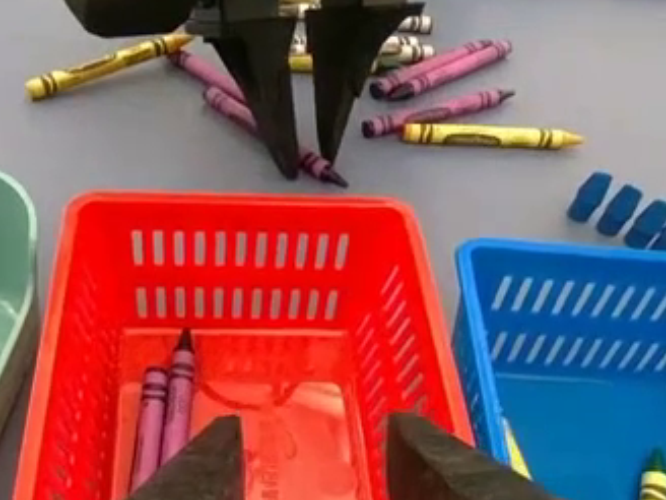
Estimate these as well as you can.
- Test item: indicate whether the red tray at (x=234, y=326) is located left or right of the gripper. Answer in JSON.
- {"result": "left"}
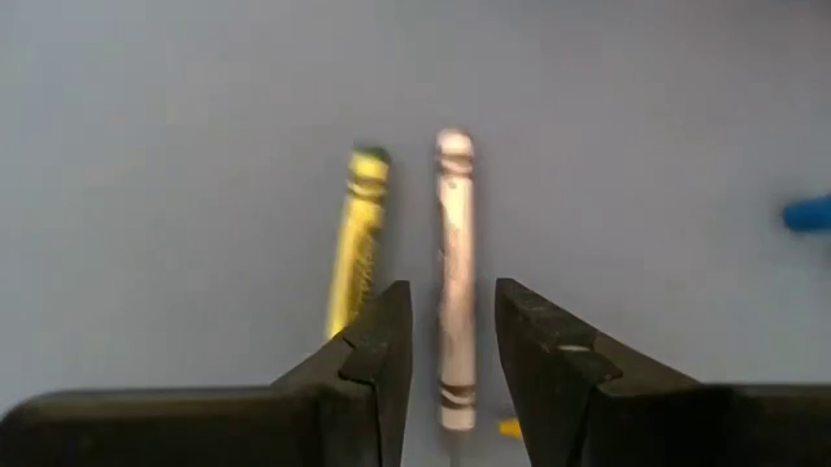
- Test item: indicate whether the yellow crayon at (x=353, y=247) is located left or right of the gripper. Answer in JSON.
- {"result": "left"}
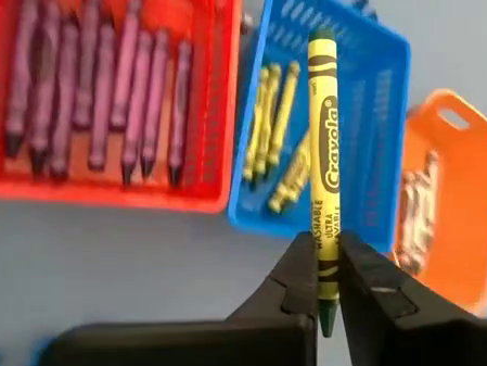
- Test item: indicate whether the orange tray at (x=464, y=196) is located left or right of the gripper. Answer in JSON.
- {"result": "right"}
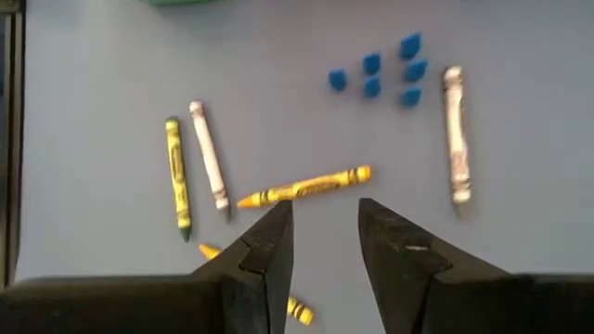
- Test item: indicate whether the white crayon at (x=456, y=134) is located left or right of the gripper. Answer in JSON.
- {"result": "right"}
